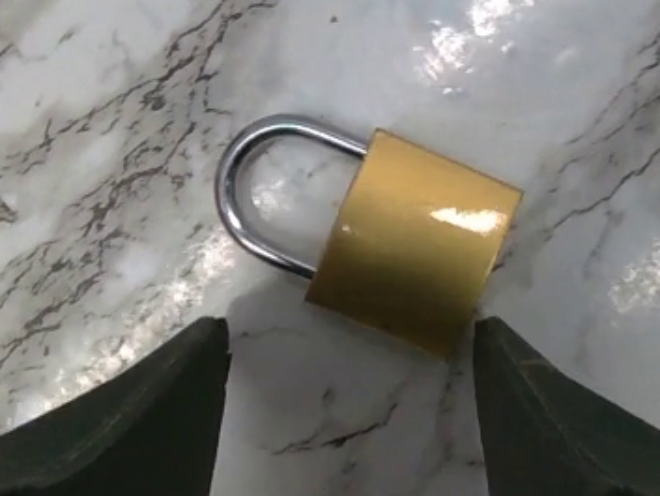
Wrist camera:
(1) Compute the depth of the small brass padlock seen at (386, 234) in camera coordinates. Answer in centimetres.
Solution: Maybe 13.8 cm.
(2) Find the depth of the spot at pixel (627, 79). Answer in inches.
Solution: It's 5.6 in away.
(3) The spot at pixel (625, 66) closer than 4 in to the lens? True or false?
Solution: False.
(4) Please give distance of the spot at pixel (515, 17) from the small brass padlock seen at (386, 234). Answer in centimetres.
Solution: Somewhere around 5.1 cm.
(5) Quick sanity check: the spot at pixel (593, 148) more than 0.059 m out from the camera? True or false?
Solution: True.
